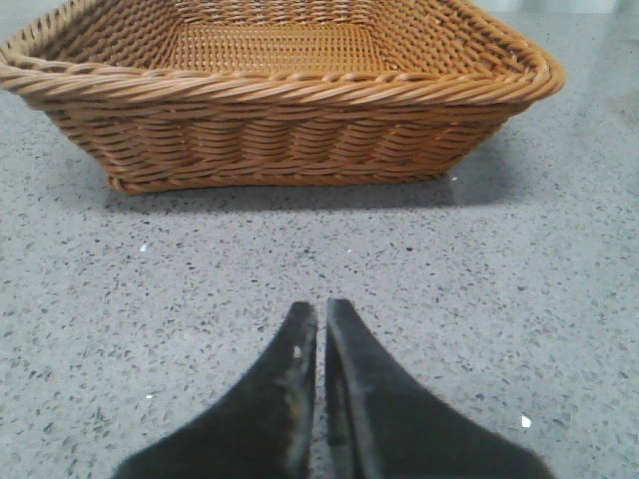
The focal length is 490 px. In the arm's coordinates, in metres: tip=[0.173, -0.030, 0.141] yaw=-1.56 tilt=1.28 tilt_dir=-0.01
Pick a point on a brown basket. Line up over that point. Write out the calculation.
Brown basket: at (187, 94)
Spot straight below the gripper: (307, 441)
Error right in the picture ≈ -0.049 m
Error up in the picture ≈ 0.097 m
Picture right, in the arm's axes = (cos(yaw), sin(yaw)) = (cos(-1.56), sin(-1.56)) = (0.011, -1.000)
Picture up, in the arm's axes = (-sin(yaw), cos(yaw)) = (1.000, 0.011)
Move = error right * picture right + error up * picture up = -0.049 * (0.011, -1.000) + 0.097 * (1.000, 0.011) = (0.096, 0.050) m
New position = tip + move = (0.173, -0.030) + (0.096, 0.050) = (0.269, 0.020) m
Length of the move = sqrt(0.096^2 + 0.050^2) = 0.108 m
Lined up to begin with (within 0.02 m)? 0.108 >= 0.02, so no
